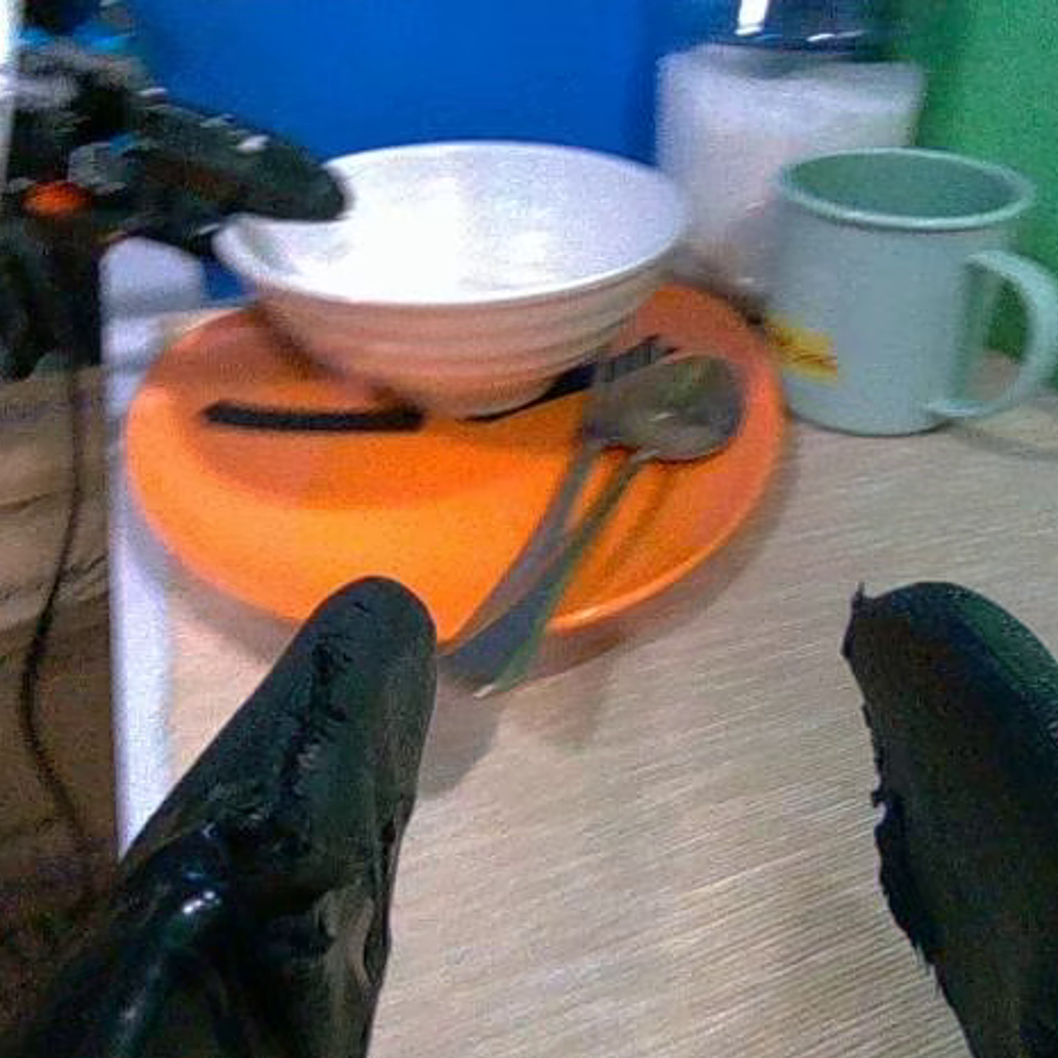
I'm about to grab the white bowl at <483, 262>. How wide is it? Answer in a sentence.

The white bowl at <483, 262> has a width of 13 cm.

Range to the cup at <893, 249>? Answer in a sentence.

Relative to the camera, the cup at <893, 249> sits at a depth of 29 cm.

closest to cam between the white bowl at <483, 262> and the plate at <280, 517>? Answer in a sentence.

In the depth comparison of the white bowl at <483, 262> and the plate at <280, 517>, the closer one is the plate.

